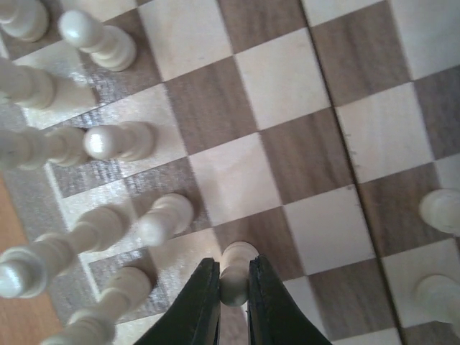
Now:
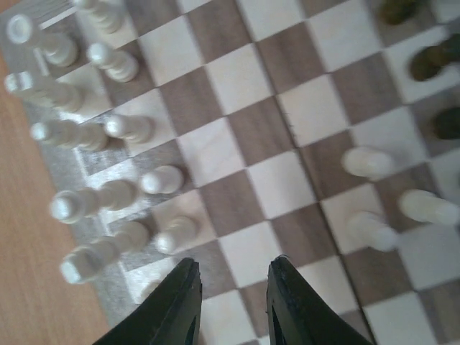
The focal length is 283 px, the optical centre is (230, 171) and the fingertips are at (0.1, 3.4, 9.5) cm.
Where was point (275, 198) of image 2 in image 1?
[319, 248]
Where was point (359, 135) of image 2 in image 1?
[445, 173]
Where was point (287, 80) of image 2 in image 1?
[353, 86]
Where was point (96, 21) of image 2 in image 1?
out of view
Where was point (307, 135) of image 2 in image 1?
[373, 167]
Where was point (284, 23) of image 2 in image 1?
[356, 1]
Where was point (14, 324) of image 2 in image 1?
out of view
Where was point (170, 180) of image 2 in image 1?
[177, 221]
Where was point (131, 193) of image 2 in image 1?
[122, 227]
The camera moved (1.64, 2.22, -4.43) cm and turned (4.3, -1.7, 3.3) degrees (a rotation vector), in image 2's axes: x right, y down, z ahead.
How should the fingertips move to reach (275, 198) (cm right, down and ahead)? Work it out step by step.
In image 1: (319, 248)
Lens distortion: small
Without the rotation = (319, 248) rotated by (-4.3, 1.7, -3.3) degrees = (336, 267)
Shift in y = 267 − 198 = 69 px
Pixels from centre = 267 − 171 = 96 px
Depth = (focal length × move down − pixels from centre × move ahead) / shift = (283 × 2.22 − 96 × (-4.43)) / 69 = (628.26 − (-425.28)) / 69 = 1053.54 / 69 = 15.3 cm
Right of the camera = (x − centre x) × depth / focal length = (275 − 230) × 15.3 / 283 = 2.4 cm
Down from the camera = (y − centre y) × depth / focal length = (198 − 171) × 15.3 / 283 = 1.5 cm
Offset = (right, down, depth) − fingertips = (2.4, 1.5, 15.3) − (0.1, 3.4, 9.5) = (2.3, -1.9, 5.8) cm
Is that point where the fingertips would close? no
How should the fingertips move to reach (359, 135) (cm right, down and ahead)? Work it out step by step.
In image 1: (445, 173)
Lens distortion: small
Without the rotation = (445, 173) rotated by (-4.3, 1.7, -3.3) degrees = (459, 182)
Shift in x = 459 − 359 = 100 px
Pixels from centre = 459 − 230 = 229 px
Depth = (focal length × move right − pixels from centre × move ahead) / shift = (283 × 1.64 − 229 × (-4.43)) / 100 = (464.12 − (-1014.47)) / 100 = 1478.59 / 100 = 14.8 cm
Right of the camera = (x − centre x) × depth / focal length = (359 − 230) × 14.8 / 283 = 6.7 cm
Down from the camera = (y − centre y) × depth / focal length = (135 − 171) × 14.8 / 283 = -1.9 cm
Offset = (right, down, depth) − fingertips = (6.7, -1.9, 14.8) − (0.1, 3.4, 9.5) = (6.6, -5.3, 5.3) cm
Is that point where the fingertips would close? no
